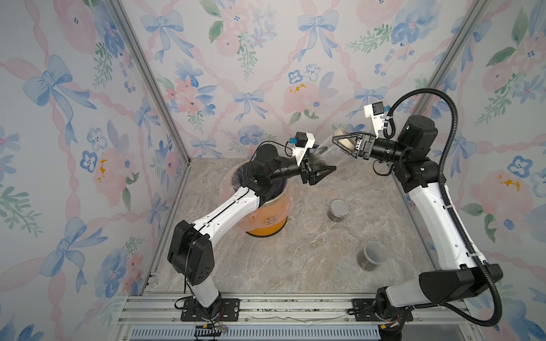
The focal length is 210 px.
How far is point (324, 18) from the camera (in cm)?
76.2
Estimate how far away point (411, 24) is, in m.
0.77
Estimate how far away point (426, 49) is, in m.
0.82
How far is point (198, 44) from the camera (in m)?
0.82
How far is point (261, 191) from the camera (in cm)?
58.3
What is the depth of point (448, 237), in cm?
42.8
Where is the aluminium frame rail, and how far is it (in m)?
(256, 319), 0.744 m
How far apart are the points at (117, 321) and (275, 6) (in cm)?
122.1
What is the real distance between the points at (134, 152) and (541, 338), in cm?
137.1
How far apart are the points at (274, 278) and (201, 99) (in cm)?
84.7
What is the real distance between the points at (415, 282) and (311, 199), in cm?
58.8
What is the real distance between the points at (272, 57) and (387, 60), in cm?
46.5
